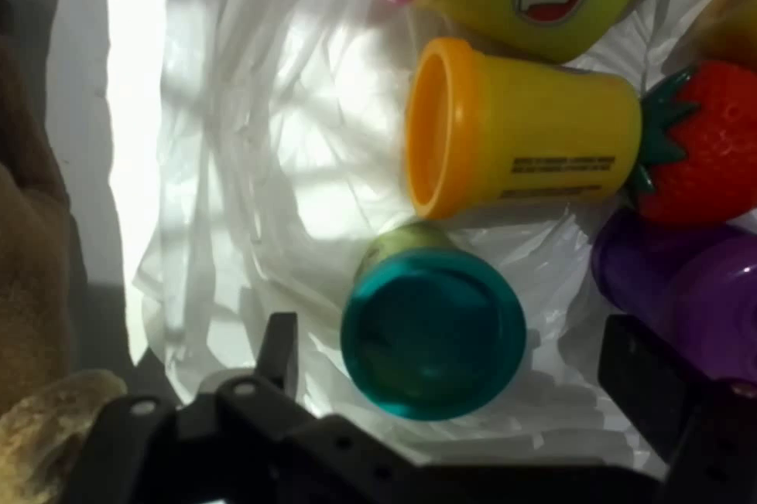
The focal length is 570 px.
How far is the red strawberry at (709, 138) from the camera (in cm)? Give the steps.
Physical size ≈ 4.2 cm
Endpoints: (679, 74), (744, 213)
Size in the image = √((744 - 679)² + (213 - 74)²) = 153 px
Distance = focal length × physical size / size in the image = 570 × 4.2 / 153 = 15.6 cm
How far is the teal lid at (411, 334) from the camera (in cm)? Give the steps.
Physical size ≈ 5.0 cm
Endpoints: (341, 334), (525, 334)
Size in the image = 525 - 341 = 184 px
Distance = focal length × physical size / size in the image = 570 × 5.0 / 184 = 15.5 cm
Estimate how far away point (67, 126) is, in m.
0.193
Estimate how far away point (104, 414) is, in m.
0.105
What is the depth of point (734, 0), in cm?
15.8
